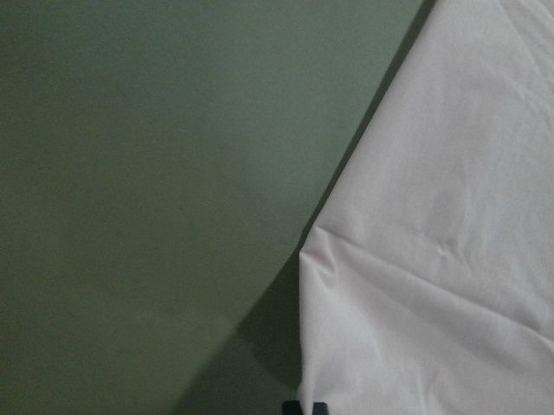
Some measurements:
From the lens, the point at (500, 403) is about 21.1 cm away.
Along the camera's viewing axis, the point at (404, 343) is 20.7 cm out.
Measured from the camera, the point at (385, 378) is 20.2 cm away.
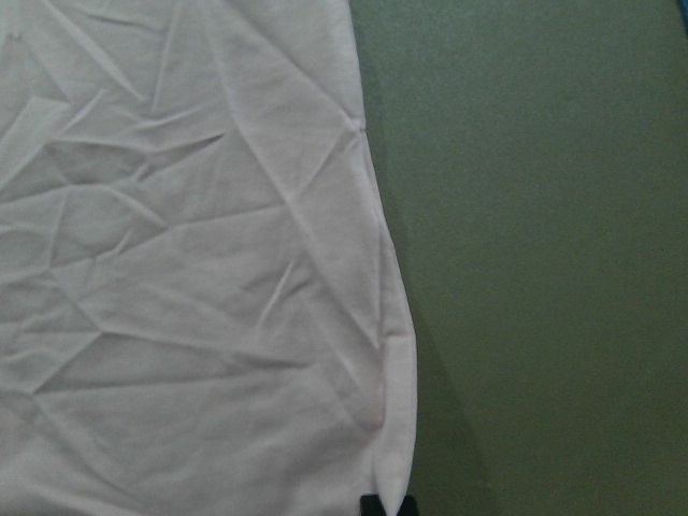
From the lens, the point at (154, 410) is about 16.6 cm away.
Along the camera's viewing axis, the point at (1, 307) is 17.1 cm out.
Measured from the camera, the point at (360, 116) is 16.6 cm away.
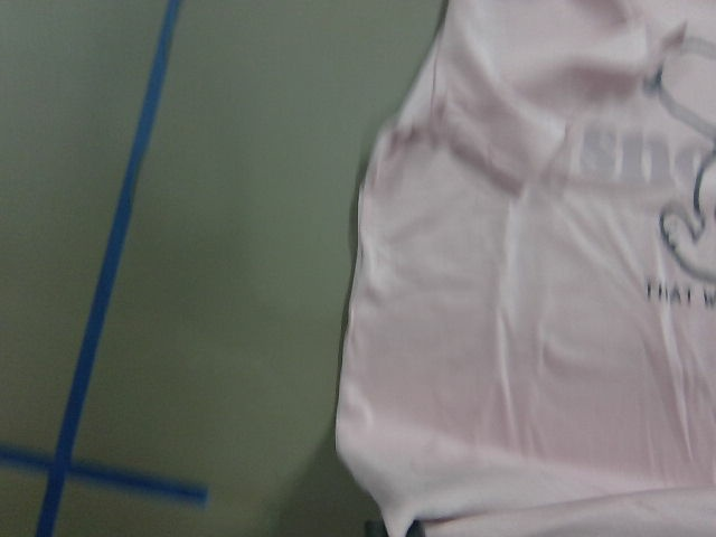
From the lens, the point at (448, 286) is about 34.5 cm away.
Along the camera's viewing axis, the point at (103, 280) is 33.3 cm out.
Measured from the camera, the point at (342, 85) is 35.8 cm away.
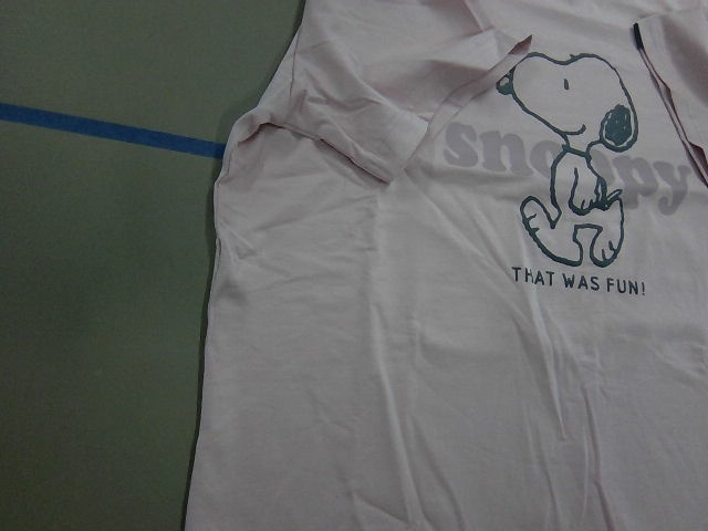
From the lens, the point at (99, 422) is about 27.2 cm away.
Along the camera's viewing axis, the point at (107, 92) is 30.3 cm out.
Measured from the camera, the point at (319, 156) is 32.7 cm away.
